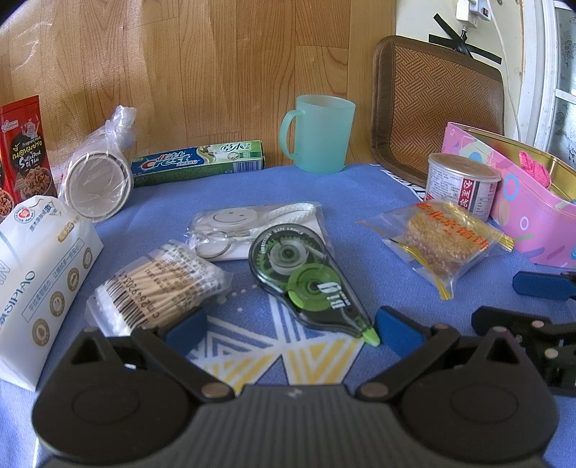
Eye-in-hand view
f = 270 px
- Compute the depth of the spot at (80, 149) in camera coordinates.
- Roughly 222 mm.
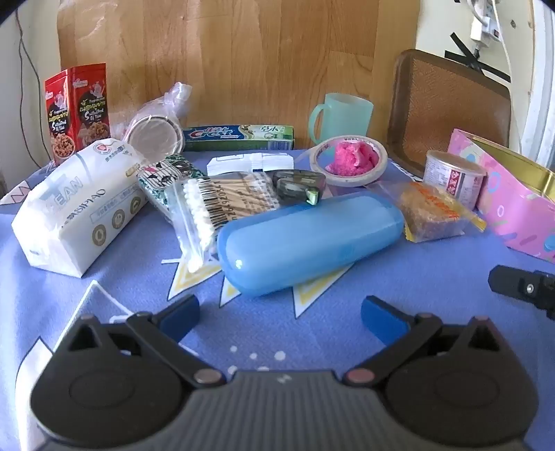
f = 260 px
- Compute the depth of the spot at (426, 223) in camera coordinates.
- Roughly 191 mm.
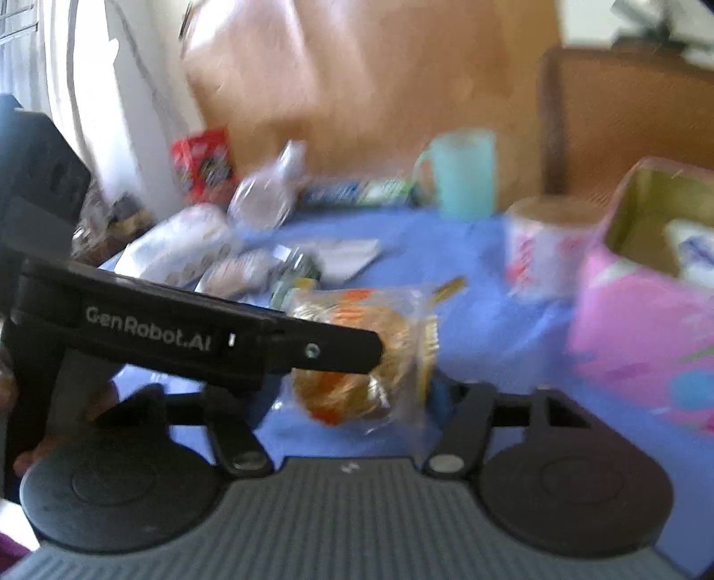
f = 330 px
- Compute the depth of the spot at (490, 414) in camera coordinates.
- Roughly 71 mm.
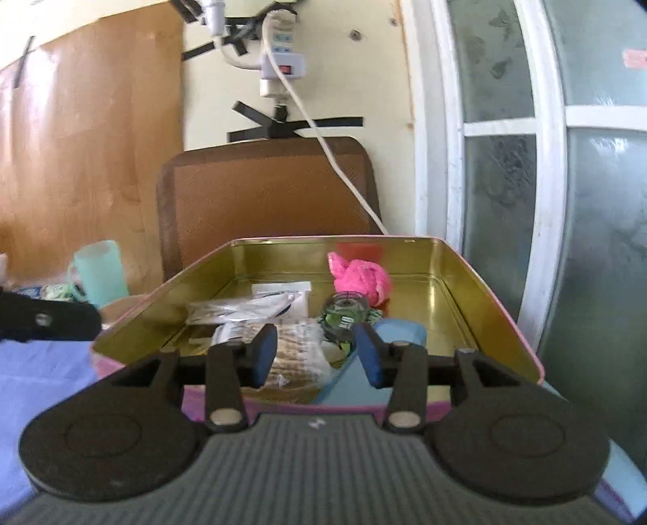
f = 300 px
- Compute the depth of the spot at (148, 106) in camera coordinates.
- Roughly 404 mm.
